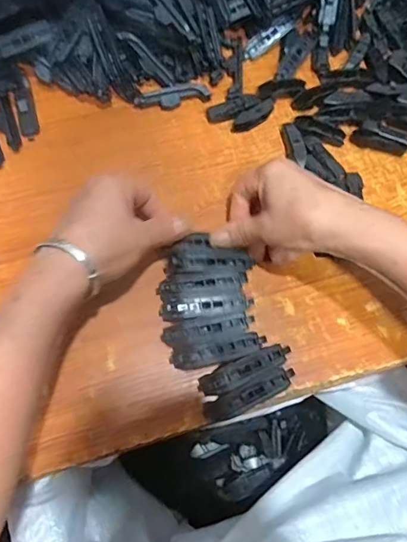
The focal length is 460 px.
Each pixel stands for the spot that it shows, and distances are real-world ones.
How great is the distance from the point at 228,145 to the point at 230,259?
0.413 feet

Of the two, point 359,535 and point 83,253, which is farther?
point 359,535

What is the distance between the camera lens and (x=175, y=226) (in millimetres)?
382

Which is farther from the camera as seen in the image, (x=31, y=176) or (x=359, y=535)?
(x=31, y=176)

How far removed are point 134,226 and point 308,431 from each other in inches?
12.63

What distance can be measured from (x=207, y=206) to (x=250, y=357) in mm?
146

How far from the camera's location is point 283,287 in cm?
41.4

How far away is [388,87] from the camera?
1.552ft

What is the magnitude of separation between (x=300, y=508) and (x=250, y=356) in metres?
0.141

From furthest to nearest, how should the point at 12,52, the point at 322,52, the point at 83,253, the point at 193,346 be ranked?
1. the point at 322,52
2. the point at 12,52
3. the point at 193,346
4. the point at 83,253

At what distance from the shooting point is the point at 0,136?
1.439ft

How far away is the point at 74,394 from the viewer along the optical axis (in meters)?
0.372

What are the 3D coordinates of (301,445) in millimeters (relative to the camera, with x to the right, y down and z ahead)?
(108, 191, 513)

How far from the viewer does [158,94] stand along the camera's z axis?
0.452m

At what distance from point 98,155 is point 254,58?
199mm

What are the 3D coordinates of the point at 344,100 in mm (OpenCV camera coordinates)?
(142, -172, 467)

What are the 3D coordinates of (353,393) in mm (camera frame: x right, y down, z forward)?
(148, 121, 462)

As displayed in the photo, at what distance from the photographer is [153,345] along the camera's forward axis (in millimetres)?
390

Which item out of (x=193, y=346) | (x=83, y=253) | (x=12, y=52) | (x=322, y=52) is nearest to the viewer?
(x=83, y=253)

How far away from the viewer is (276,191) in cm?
35.2

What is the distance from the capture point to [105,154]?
0.448 m

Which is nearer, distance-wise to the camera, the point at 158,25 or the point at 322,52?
the point at 158,25

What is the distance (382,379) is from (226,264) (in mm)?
199
